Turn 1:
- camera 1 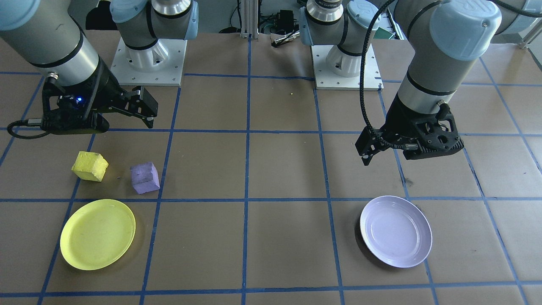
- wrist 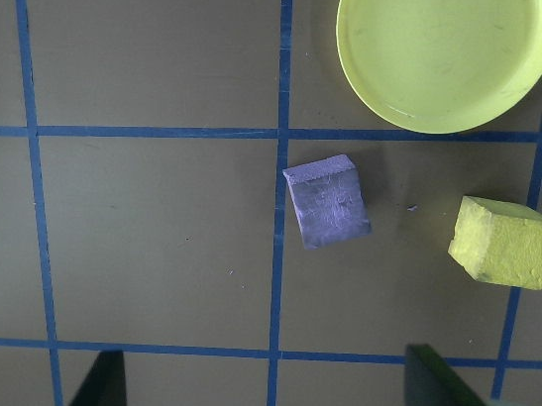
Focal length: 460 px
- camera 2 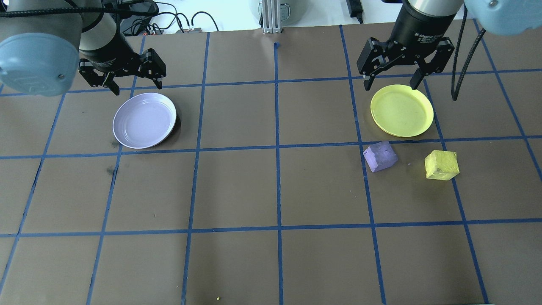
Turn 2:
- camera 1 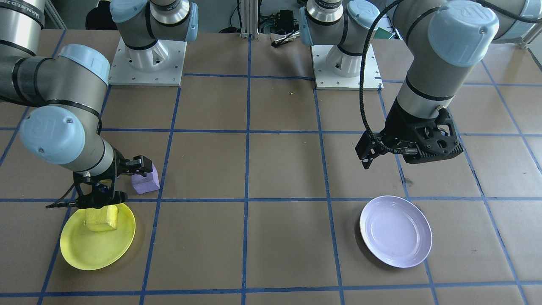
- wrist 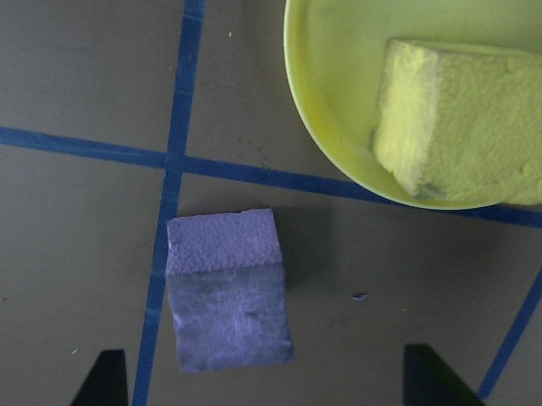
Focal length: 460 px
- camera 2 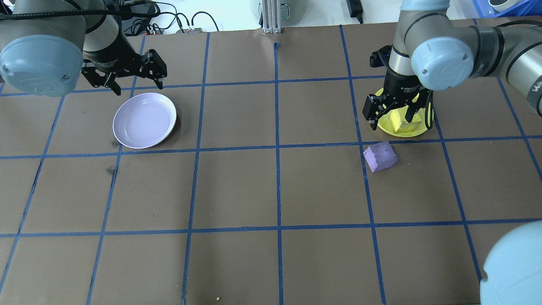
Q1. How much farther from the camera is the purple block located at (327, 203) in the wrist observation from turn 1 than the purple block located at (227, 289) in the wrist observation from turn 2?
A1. 173 millimeters.

